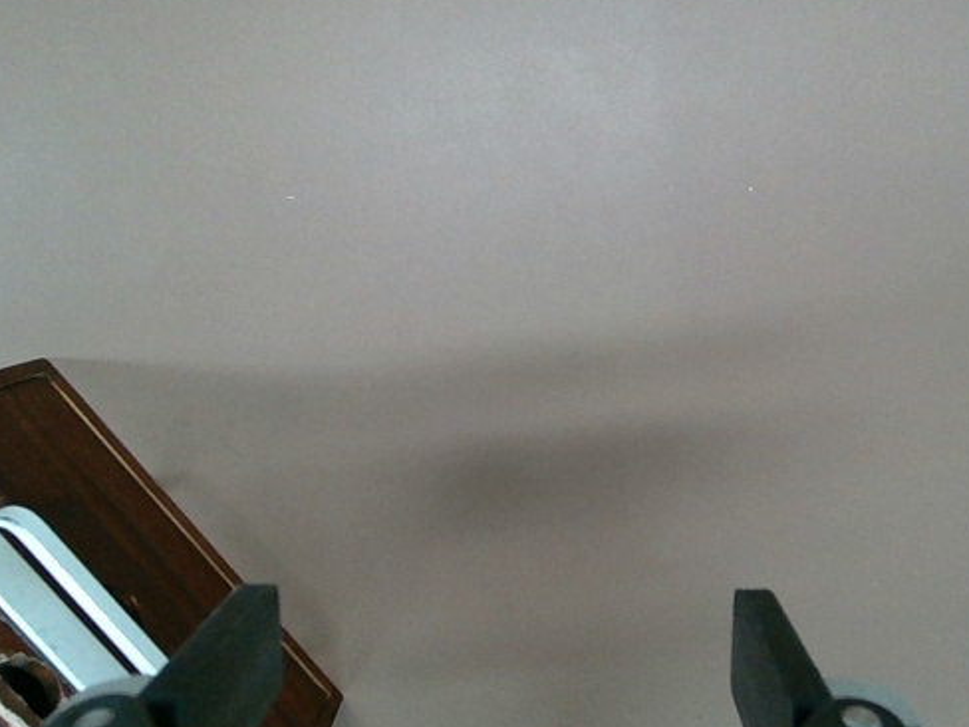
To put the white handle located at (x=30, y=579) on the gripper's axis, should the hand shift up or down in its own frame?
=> Move the gripper down.
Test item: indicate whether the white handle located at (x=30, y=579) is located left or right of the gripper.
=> I'm going with left.
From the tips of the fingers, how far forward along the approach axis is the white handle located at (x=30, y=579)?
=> Roughly 237 mm ahead of the tips.
